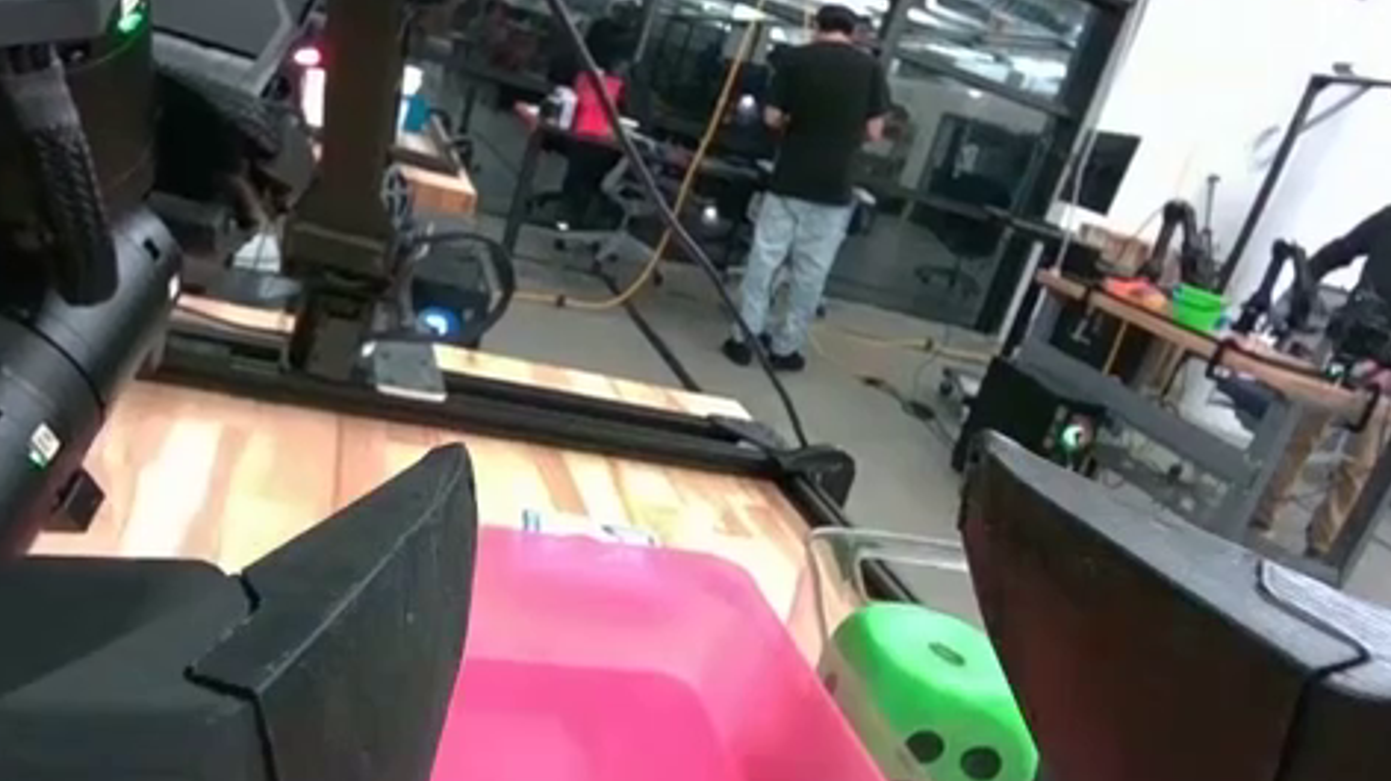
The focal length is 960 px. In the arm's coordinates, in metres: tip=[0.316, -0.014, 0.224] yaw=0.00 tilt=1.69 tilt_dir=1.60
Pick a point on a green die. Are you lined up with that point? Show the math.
Green die: at (912, 670)
Going straight down, the gripper lands: below the image
Error right in the image ≈ 0.144 m
Error up in the image ≈ 0.254 m
Image right, in the arm's axes = (cos(yaw), sin(yaw)) = (cos(0.00), sin(0.00)) = (1.000, 0.000)
Image up, in the arm's axes = (-sin(yaw), cos(yaw)) = (0.000, 1.000)
Move = error right * image right + error up * image up = 0.144 * (1.000, 0.000) + 0.254 * (0.000, 1.000) = (0.144, 0.254) m
New position = tip + move = (0.316, -0.014) + (0.144, 0.254) = (0.460, 0.240) m
Distance to move = sqrt(0.144^2 + 0.254^2) = 0.292 m
Lined up (within 0.02 m)? 0.292 >= 0.02, so no
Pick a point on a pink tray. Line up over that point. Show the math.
Pink tray: at (649, 750)
Going straight down, the gripper lands: below the image
Error right in the image ≈ 0.051 m
Error up in the image ≈ 0.272 m
Image right, in the arm's axes = (cos(yaw), sin(yaw)) = (cos(0.00), sin(0.00)) = (1.000, 0.000)
Image up, in the arm's axes = (-sin(yaw), cos(yaw)) = (0.000, 1.000)
Move = error right * image right + error up * image up = 0.051 * (1.000, 0.000) + 0.272 * (0.000, 1.000) = (0.051, 0.272) m
New position = tip + move = (0.316, -0.014) + (0.051, 0.272) = (0.367, 0.258) m
Distance to move = sqrt(0.051^2 + 0.272^2) = 0.277 m
Already lined up (within 0.02 m)? 0.277 >= 0.02, so no
